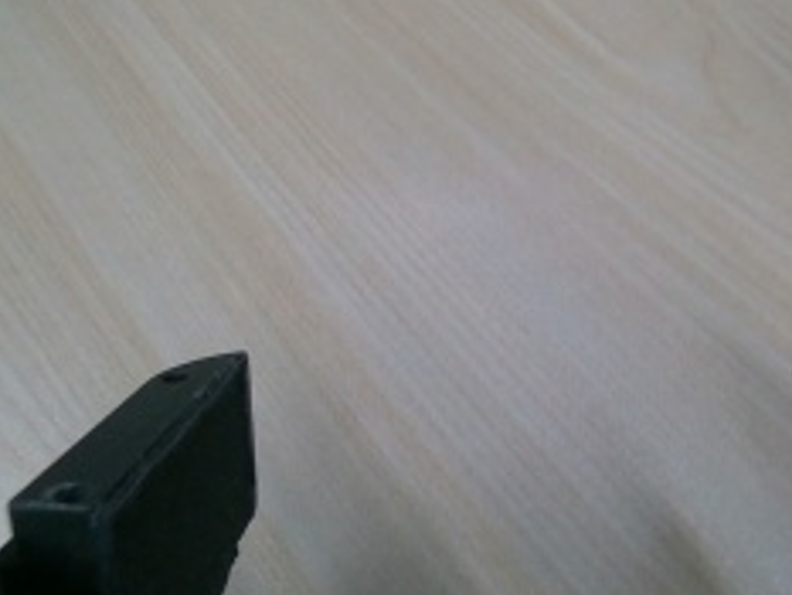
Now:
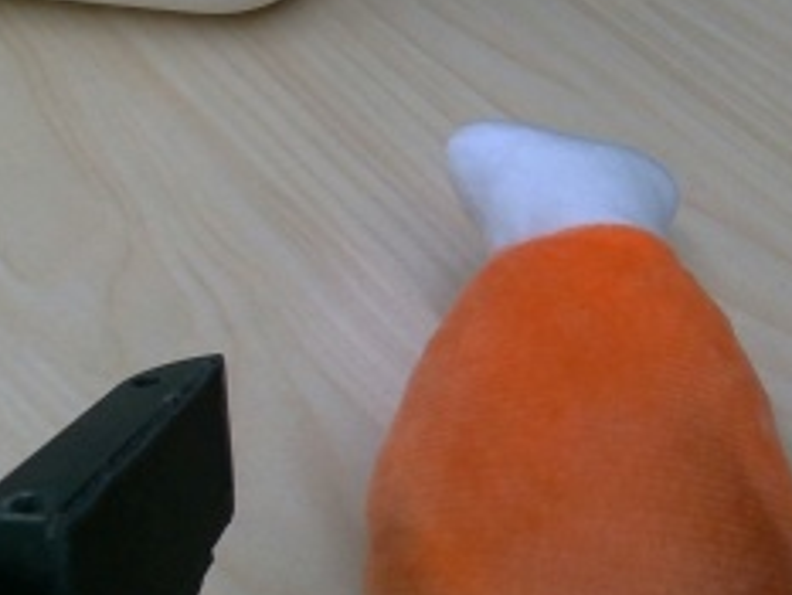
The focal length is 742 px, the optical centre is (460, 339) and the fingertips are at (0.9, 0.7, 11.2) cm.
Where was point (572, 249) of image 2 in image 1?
out of view
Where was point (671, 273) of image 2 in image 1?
out of view
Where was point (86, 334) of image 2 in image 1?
[696, 103]
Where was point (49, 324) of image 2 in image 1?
[659, 93]
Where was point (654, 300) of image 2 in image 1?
out of view
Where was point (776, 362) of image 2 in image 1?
out of view
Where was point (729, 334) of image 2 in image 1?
out of view
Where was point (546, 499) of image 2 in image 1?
out of view
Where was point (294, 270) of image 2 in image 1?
out of view
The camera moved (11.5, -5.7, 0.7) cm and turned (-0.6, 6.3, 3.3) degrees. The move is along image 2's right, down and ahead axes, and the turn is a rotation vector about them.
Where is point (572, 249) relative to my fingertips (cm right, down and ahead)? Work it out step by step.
Same point in image 1: out of view, so can't triangulate
Depth by eye: about 12.9 cm
Right of the camera = (x - centre x) * depth / focal length = (572 - 460) * 12.9 / 742 = 1.9 cm
Down from the camera = (y - centre y) * depth / focal length = (249 - 339) * 12.9 / 742 = -1.6 cm
Offset = (right, down, depth) - fingertips = (1.9, -1.6, 12.9) - (0.9, 0.7, 11.2) = (1.0, -2.3, 1.7) cm
Between the fingers? no
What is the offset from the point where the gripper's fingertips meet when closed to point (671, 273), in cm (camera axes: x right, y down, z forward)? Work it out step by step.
Same point in image 1: out of view, so can't triangulate
Depth by eye: about 12.9 cm
Right of the camera = (x - centre x) * depth / focal length = (671 - 460) * 12.9 / 742 = 3.7 cm
Down from the camera = (y - centre y) * depth / focal length = (273 - 339) * 12.9 / 742 = -1.1 cm
Offset = (right, down, depth) - fingertips = (3.7, -1.1, 12.9) - (0.9, 0.7, 11.2) = (2.8, -1.8, 1.7) cm
Between the fingers? no
